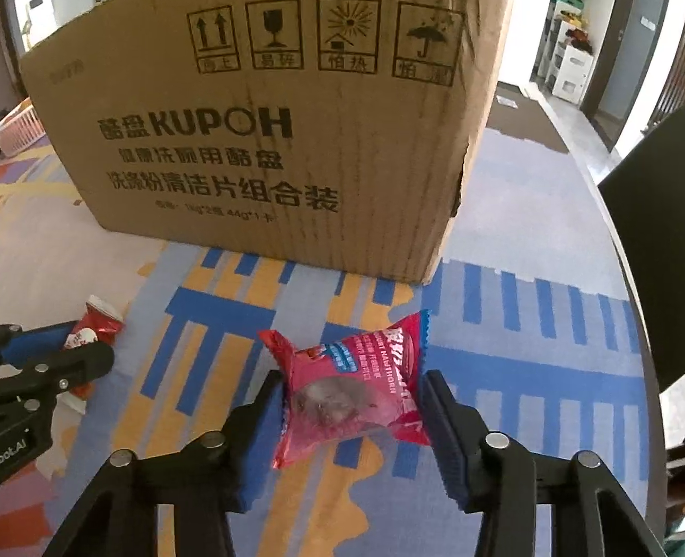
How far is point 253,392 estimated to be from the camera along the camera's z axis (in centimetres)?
13.6

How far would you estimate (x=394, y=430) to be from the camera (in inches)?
4.49

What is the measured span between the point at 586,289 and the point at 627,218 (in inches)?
18.52

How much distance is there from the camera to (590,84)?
2.037 meters

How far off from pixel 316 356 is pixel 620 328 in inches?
7.31

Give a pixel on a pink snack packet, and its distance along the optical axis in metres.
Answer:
(350, 397), 0.108 metres

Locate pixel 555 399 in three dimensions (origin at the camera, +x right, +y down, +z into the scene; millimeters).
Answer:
(104, 59, 128)

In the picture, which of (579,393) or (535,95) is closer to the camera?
(579,393)

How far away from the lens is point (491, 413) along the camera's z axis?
0.127 metres

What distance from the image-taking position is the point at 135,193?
5.97 inches

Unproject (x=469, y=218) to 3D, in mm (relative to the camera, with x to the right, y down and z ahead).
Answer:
(82, -39, 199)

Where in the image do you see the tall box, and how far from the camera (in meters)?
(270, 137), 0.107 meters

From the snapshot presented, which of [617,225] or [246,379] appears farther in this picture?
[617,225]

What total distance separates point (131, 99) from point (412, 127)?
111 mm

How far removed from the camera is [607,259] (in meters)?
0.180

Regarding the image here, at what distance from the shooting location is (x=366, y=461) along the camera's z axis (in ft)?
0.388

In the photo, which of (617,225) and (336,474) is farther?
(617,225)

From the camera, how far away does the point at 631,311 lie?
0.154 m

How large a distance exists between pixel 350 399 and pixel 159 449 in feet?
0.309
